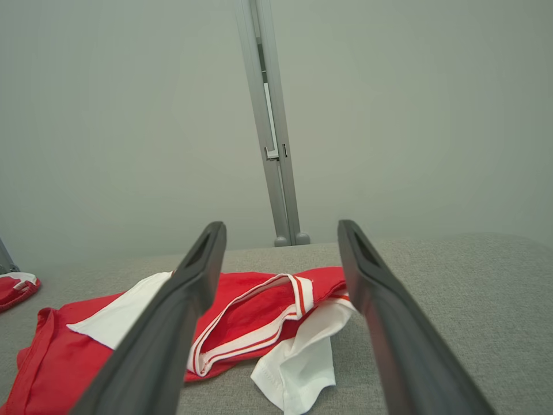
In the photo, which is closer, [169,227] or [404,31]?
[404,31]

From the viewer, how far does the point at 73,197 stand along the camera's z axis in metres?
0.77

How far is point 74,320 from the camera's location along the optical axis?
13.51 inches

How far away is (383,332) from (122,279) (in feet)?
1.55

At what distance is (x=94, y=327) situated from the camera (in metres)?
0.32

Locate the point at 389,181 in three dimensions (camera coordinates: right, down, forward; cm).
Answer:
(27.3, -6.2, 68.9)

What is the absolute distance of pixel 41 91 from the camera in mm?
671

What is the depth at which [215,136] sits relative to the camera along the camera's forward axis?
0.69 meters

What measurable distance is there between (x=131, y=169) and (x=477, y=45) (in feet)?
2.70

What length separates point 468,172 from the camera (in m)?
0.65

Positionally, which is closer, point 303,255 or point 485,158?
point 303,255

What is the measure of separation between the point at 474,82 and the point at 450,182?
218 millimetres

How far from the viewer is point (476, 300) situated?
0.31 metres

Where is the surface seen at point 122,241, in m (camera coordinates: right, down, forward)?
(-0.444, 0.097, 0.807)

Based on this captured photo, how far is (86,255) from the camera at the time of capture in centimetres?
83.1

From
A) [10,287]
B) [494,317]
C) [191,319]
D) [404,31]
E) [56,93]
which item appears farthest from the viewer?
[56,93]

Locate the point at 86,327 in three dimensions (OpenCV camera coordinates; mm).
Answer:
(-222, 140, 322)

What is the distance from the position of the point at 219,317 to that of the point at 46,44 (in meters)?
0.77

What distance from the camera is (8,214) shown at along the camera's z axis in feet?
2.61

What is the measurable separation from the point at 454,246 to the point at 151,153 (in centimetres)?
67.8

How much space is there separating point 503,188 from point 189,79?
0.78 metres

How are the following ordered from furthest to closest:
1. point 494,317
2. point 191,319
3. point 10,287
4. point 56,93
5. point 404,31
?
point 56,93, point 404,31, point 10,287, point 494,317, point 191,319

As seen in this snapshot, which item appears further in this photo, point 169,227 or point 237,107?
point 169,227
